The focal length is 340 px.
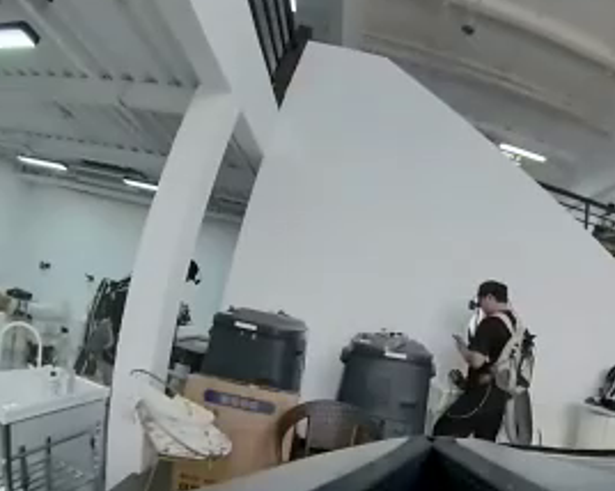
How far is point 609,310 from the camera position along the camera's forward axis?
2416 millimetres

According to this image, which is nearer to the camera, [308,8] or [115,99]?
[115,99]

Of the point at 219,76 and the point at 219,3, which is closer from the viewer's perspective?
the point at 219,3

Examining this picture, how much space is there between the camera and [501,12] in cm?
423.5

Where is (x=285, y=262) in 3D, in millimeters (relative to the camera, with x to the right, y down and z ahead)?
(-174, 134, 2802)

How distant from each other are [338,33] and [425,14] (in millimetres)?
1758

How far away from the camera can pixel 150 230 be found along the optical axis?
199.4 cm

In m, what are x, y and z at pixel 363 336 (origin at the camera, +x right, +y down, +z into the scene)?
(0.331, 0.561, 2.088)

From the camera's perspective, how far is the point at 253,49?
7.249 ft

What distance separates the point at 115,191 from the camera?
5.888 m

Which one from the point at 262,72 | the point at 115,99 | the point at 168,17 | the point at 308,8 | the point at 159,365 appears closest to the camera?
the point at 168,17

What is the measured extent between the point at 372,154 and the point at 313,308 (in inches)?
54.24

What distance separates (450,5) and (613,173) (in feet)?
15.949

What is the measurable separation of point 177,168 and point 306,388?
69.32 inches

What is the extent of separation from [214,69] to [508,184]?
8.179ft

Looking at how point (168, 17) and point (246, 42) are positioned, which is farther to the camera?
point (246, 42)

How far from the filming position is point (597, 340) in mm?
2368

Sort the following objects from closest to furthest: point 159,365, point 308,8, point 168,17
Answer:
point 168,17, point 159,365, point 308,8

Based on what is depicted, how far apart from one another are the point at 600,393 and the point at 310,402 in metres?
2.606

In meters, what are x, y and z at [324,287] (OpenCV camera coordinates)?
(0.127, 0.329, 2.727)

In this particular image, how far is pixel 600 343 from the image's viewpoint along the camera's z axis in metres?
2.359

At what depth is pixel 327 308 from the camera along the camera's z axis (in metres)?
2.691

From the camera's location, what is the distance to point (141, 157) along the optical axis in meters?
4.600
